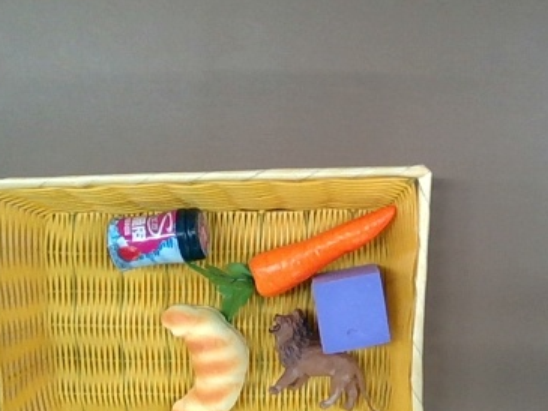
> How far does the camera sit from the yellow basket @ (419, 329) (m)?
Estimated at 0.451 metres.
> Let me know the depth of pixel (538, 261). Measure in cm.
About 51.6 centimetres.
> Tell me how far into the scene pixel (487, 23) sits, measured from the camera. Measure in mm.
That's 510 millimetres.
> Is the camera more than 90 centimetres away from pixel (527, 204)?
no
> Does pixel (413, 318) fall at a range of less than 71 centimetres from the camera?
yes
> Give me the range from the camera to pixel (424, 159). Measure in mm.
526 millimetres from the camera.
